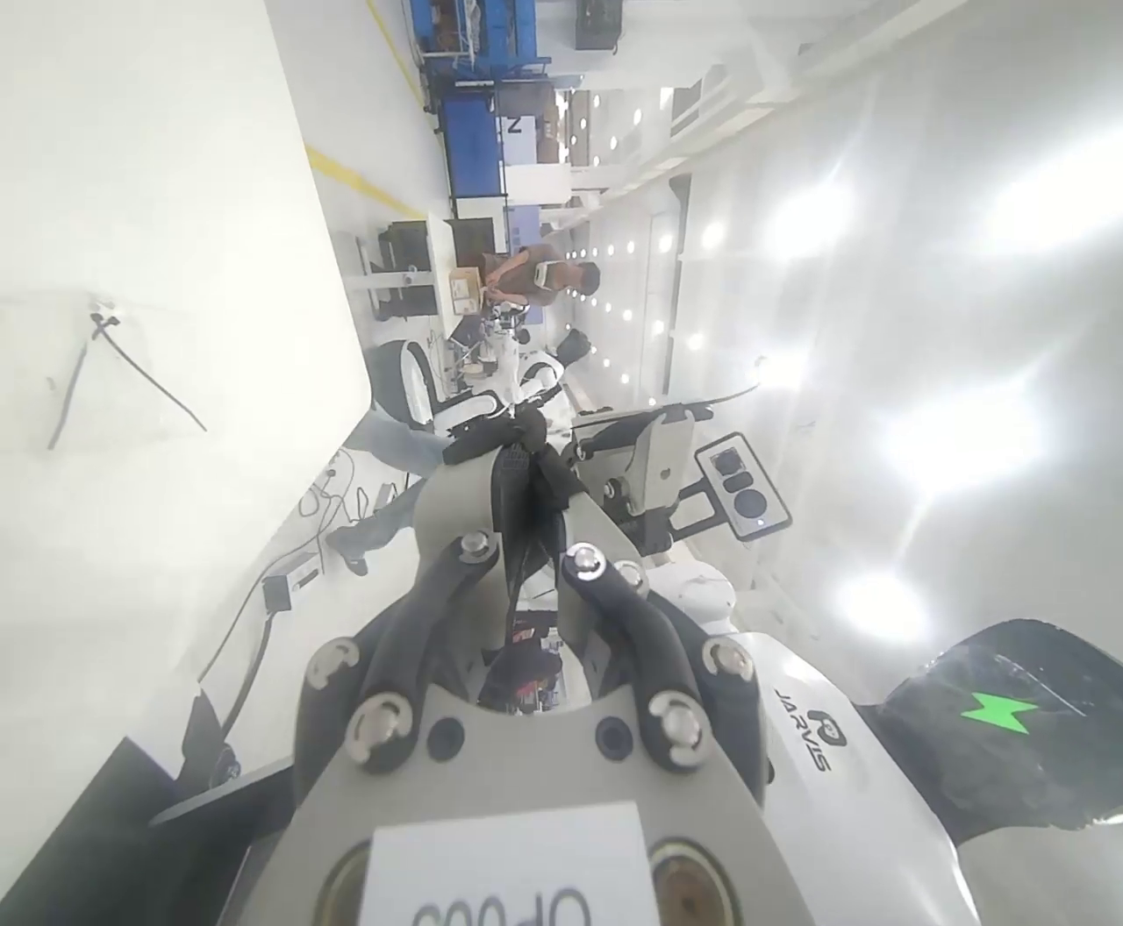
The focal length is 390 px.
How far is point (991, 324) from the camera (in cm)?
287.1
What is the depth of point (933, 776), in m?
0.415
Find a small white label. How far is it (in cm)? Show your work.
Position in the image: (575, 866)
Edges: (369, 864), (647, 864)
Apparent size = 647 − 369 = 278 px
Actual size ≈ 3.4 cm
Depth = focal length × actual size ÷ apparent size = 390 × 3.4 ÷ 278 = 4.8 cm
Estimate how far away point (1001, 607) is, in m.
2.889
